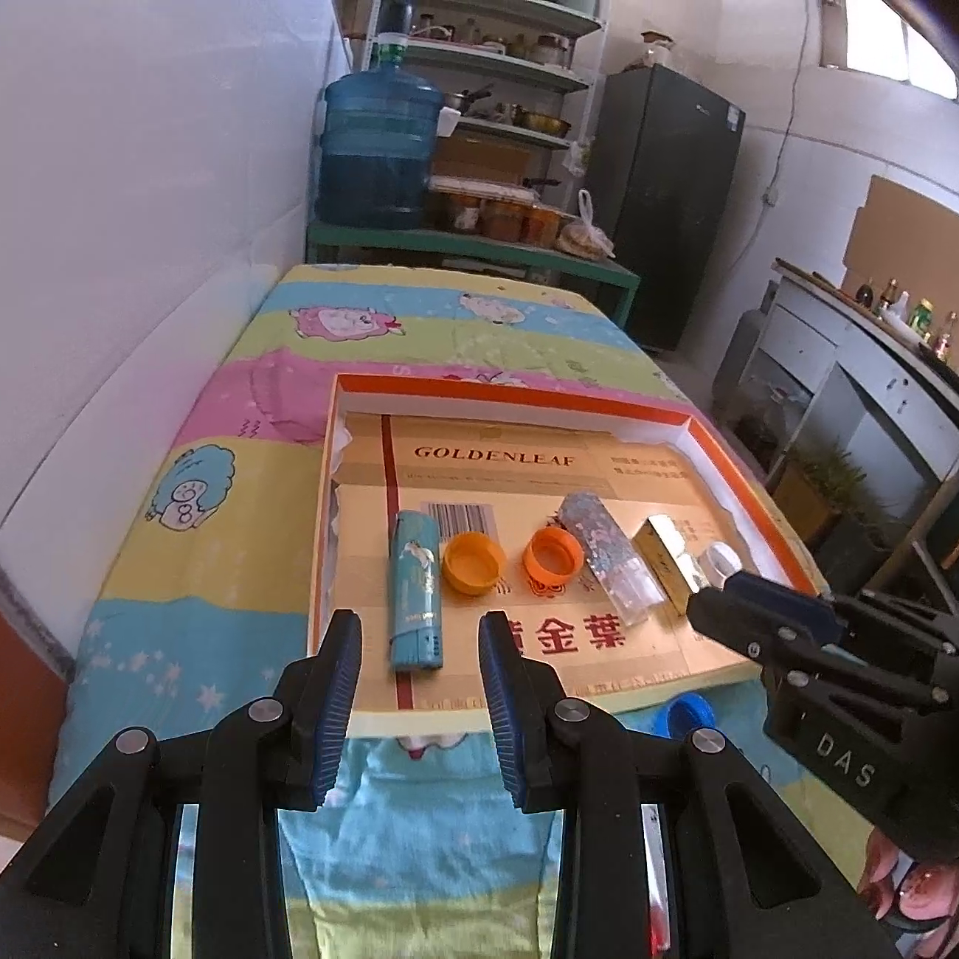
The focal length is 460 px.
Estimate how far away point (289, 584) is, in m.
0.209
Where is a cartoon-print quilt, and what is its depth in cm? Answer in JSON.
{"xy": [417, 857], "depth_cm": 13.0}
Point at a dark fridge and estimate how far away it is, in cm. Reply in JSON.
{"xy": [671, 167], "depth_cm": 136.7}
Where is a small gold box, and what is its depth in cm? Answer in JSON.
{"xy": [659, 541], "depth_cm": 24.0}
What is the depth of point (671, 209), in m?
1.515
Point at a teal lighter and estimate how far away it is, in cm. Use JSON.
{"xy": [417, 647], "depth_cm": 18.1}
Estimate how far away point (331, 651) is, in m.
0.099
